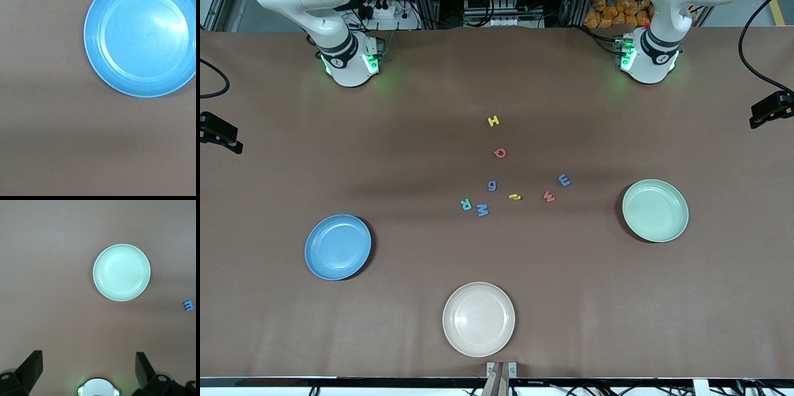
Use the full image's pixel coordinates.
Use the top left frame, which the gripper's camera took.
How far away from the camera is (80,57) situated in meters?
0.615

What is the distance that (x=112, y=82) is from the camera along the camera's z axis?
0.587 metres

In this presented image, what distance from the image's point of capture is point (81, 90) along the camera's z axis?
0.623m

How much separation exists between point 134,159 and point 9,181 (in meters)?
0.228

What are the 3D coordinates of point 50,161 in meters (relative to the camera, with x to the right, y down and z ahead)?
(-0.080, 0.111, 0.656)

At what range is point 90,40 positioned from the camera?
58.5 centimetres

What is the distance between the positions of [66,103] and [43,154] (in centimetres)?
10.2

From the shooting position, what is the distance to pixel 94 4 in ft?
1.872

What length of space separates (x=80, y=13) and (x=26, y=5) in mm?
90

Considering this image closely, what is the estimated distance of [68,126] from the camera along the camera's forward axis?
63.9cm

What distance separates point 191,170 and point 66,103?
244mm

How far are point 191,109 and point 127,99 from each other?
109mm

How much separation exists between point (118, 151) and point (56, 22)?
241 mm

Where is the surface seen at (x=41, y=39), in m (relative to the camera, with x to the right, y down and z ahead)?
(-0.091, -0.098, 0.625)

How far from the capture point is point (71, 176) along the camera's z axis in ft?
2.140

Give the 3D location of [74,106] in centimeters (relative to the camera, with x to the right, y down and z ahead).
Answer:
(-3.8, 1.5, 63.1)

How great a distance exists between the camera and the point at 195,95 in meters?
0.582

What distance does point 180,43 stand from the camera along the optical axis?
22.34 inches
